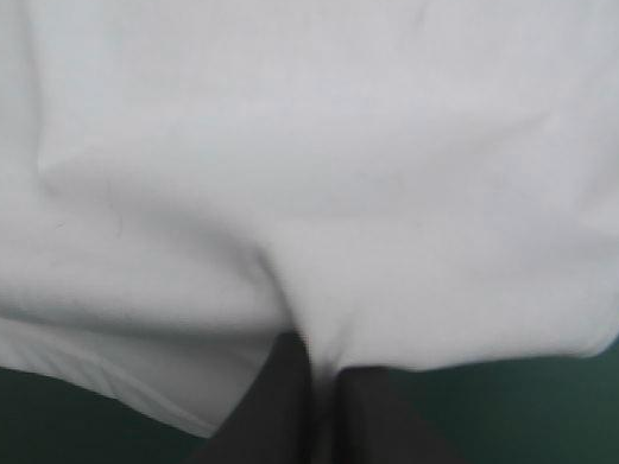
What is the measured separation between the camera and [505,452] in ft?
0.686

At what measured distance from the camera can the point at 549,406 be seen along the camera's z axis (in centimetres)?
20.4

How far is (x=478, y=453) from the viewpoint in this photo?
210 millimetres

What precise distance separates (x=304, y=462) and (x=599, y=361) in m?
0.137

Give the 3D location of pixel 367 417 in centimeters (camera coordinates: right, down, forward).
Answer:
(0.9, 2.7, 8.7)

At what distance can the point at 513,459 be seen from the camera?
0.209 metres

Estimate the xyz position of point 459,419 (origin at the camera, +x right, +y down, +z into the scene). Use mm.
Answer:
(53, 67, 211)

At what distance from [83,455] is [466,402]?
15.0 cm

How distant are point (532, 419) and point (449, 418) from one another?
0.028 metres

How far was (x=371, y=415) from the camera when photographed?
3.42 inches

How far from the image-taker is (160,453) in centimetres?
22.9

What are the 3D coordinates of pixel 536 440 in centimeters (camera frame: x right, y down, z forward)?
(7.9, 7.3, 20.7)

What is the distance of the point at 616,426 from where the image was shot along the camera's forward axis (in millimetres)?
201

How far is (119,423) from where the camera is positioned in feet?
0.757

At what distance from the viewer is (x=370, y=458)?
0.250 feet
